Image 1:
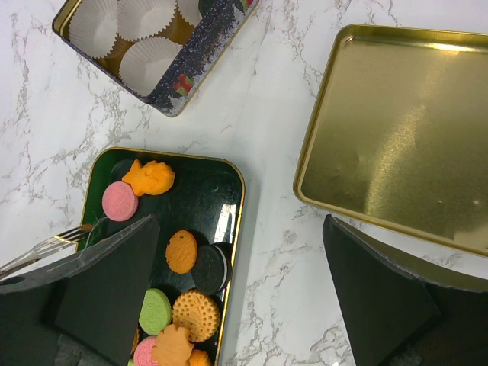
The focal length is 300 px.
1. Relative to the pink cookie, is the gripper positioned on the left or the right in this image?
right
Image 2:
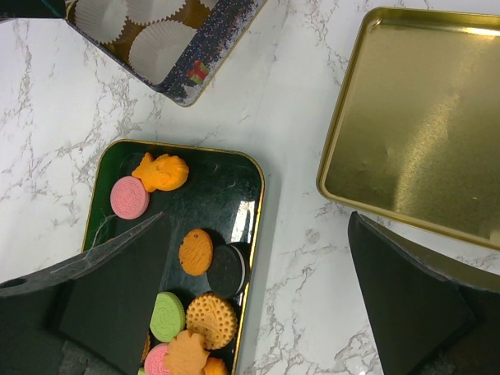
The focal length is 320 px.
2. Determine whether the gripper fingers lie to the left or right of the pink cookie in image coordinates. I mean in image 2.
right
